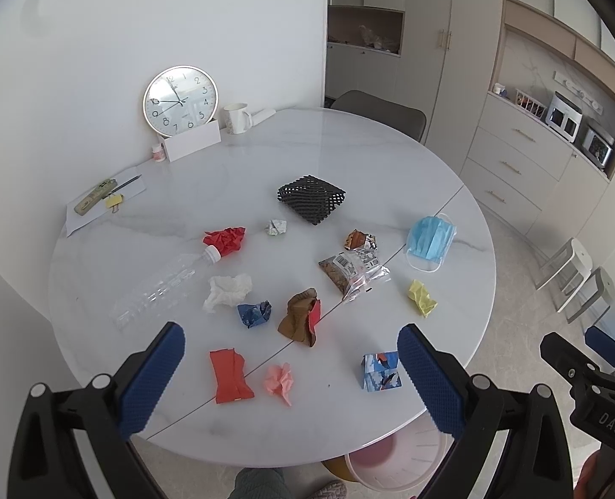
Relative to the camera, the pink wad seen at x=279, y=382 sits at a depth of 12.5 inches.
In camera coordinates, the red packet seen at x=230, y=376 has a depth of 12.6 inches.
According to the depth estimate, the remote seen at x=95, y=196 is 23.3 inches from the camera.
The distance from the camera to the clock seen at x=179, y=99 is 26.4 inches.
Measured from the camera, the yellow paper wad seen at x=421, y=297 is 16.5 inches away.
